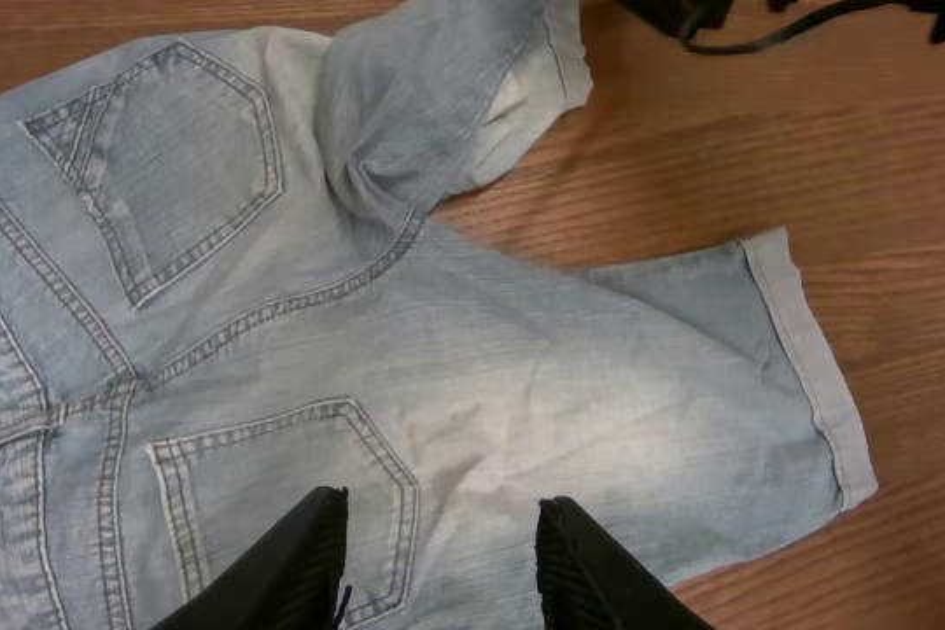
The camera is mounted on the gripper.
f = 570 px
The remaining forward travel before the fingers are even with the stitched back pocket near column 158, row 142 is 290 mm.
Along the camera's viewing axis, the thick stitched denim near column 221, row 338 is 336 mm out.
The lateral and vertical move bringing the gripper in line with the stitched back pocket near column 158, row 142 is 179 mm left and 15 mm up.
Compared with the jaws, the thick stitched denim near column 221, row 338 is off to the left.
